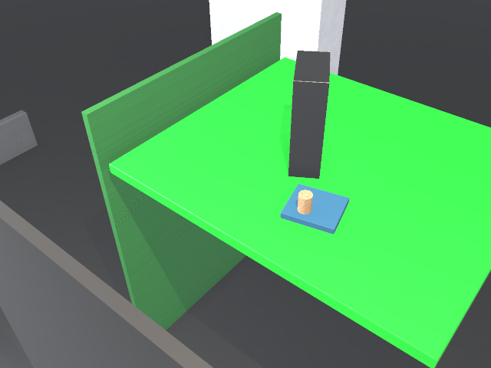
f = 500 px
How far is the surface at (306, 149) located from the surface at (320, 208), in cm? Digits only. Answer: 13.9
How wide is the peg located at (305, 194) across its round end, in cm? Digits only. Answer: 3.0
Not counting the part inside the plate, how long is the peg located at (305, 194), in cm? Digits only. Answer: 4.2
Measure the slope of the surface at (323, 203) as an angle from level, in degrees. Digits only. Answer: 0
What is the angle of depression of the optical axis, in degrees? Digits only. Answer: 40
